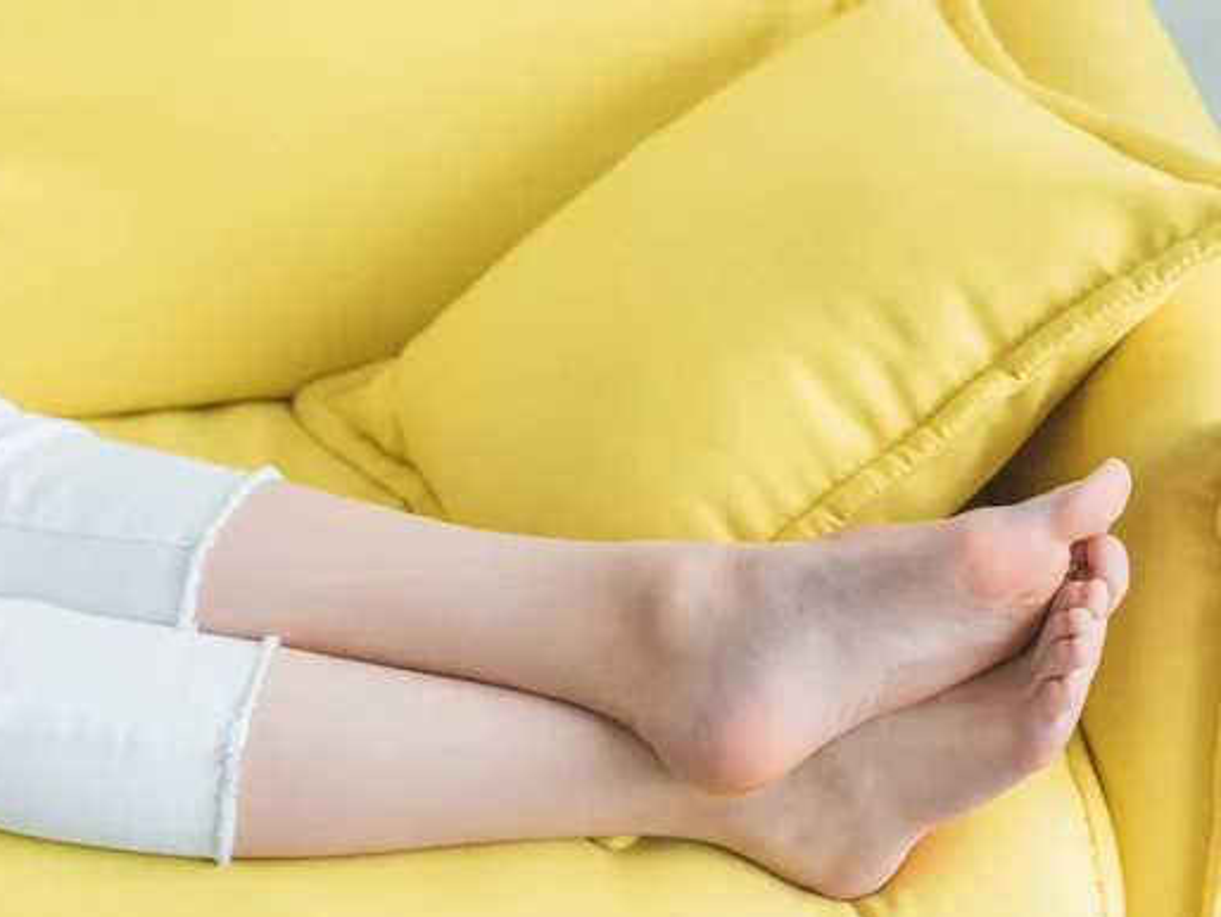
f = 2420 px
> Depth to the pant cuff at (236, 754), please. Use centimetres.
I'd estimate 109.9 cm.
